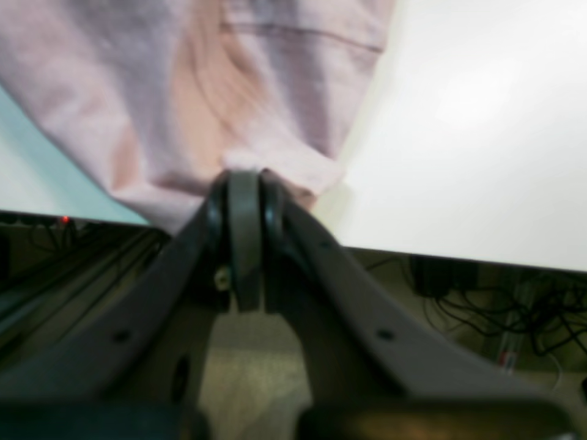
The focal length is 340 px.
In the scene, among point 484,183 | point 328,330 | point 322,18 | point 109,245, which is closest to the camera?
point 328,330

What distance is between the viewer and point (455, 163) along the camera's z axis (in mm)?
160

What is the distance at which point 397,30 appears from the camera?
145mm

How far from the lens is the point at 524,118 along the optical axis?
16.4cm

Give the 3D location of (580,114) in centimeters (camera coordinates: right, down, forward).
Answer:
(13.3, -4.9, 17.0)

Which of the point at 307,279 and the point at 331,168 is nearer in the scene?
the point at 307,279

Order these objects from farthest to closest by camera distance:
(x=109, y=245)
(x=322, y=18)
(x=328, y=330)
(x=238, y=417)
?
(x=238, y=417) → (x=109, y=245) → (x=322, y=18) → (x=328, y=330)

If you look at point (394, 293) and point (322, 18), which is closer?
point (322, 18)

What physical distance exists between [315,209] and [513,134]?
0.098 m

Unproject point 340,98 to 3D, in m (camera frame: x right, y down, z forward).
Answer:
(0.017, -0.045, 0.128)

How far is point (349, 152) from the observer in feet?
0.490

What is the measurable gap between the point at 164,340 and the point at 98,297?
352 millimetres

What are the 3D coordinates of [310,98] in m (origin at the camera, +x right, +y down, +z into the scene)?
(0.006, -0.046, 0.128)

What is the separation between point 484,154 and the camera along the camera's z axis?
163mm

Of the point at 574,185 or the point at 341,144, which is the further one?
the point at 574,185

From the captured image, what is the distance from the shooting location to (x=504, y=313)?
105.6 centimetres

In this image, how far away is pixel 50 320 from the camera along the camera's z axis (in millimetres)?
253

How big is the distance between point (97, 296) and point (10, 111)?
278 mm

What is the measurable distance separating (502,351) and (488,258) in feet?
3.578

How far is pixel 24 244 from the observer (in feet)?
2.465

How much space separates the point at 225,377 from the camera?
0.953 meters

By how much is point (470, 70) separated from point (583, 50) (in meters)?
0.056

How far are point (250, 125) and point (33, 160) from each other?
8.8cm
